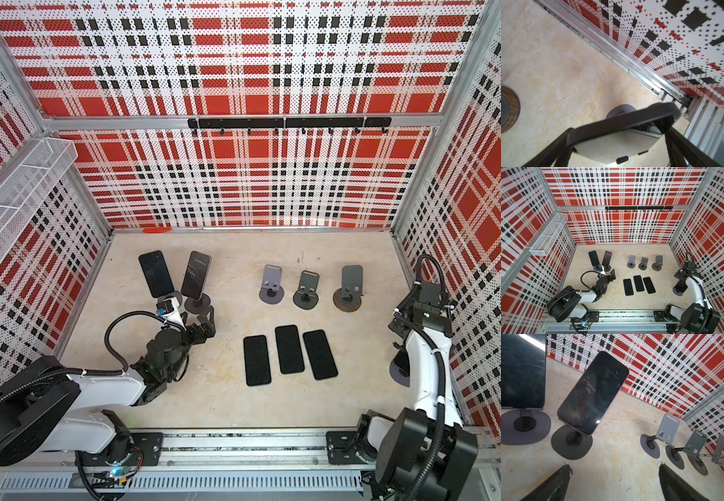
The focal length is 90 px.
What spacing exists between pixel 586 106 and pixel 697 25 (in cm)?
23.1

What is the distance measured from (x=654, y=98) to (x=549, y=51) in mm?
267

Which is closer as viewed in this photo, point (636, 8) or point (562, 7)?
point (636, 8)

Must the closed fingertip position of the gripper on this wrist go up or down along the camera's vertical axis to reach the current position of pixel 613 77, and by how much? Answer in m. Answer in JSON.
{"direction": "up", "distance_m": 0.061}

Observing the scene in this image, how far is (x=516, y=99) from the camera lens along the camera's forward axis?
0.213m

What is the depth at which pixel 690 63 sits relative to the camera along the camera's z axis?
16.7 centimetres

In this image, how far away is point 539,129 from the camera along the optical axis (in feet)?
0.703

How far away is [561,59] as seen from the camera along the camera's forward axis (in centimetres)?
22.5

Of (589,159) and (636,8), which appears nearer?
(636,8)

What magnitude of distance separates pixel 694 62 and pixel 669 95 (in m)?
0.111

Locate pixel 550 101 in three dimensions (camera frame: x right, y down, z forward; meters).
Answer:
(-0.135, 0.036, 0.219)

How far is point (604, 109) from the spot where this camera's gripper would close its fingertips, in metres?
0.127

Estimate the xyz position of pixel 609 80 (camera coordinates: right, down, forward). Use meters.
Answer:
(-0.006, -0.007, 0.224)

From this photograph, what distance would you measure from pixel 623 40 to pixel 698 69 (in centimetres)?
17.9

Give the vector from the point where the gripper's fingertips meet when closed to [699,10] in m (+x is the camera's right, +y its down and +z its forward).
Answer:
(0.090, -0.125, 0.000)

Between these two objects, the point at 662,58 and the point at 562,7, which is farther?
the point at 562,7

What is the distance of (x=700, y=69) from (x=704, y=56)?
34mm

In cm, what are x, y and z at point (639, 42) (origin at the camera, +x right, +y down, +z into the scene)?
(6.4, -9.0, 21.5)

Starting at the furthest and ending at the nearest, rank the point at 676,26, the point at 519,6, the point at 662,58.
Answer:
the point at 519,6 > the point at 662,58 > the point at 676,26

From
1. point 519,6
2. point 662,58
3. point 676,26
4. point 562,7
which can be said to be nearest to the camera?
point 676,26

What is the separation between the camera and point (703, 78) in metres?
0.174

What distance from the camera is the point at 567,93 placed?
220 mm

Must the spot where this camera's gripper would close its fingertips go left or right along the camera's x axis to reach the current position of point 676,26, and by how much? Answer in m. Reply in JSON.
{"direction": "right", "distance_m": 0.085}

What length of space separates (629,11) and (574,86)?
18.0 cm

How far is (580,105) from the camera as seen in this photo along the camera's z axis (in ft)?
0.720

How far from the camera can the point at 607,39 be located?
0.281 m

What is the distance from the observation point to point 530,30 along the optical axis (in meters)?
0.227
